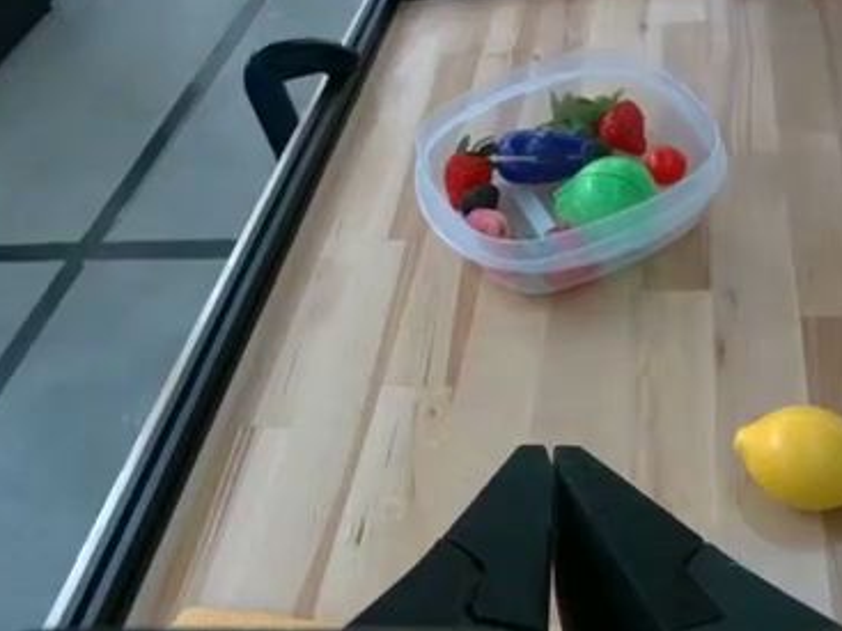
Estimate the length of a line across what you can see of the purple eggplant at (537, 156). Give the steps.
Real size ≈ 6.6 cm
Opposite edges: (496, 156), (599, 156)
Apparent size = 599 - 496 = 103 px
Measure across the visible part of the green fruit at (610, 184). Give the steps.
Real size ≈ 5.6 cm
Opposite edges: (555, 206), (647, 170)
Apparent size = √((647 - 555)² + (206 - 170)²) = 99 px
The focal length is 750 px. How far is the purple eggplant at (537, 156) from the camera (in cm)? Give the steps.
Depth = focal length · real size / apparent size = 750 · 6.6 / 103 = 48.1 cm
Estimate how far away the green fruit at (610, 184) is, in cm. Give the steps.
Depth = focal length · real size / apparent size = 750 · 5.6 / 99 = 42.4 cm
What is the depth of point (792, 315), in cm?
39.2
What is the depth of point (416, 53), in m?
0.644
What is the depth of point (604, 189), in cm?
41.5
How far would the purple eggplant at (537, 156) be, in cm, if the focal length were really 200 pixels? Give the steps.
Depth = focal length · real size / apparent size = 200 · 6.6 / 103 = 12.8 cm
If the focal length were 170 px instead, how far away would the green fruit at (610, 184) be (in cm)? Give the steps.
Depth = focal length · real size / apparent size = 170 · 5.6 / 99 = 9.6 cm
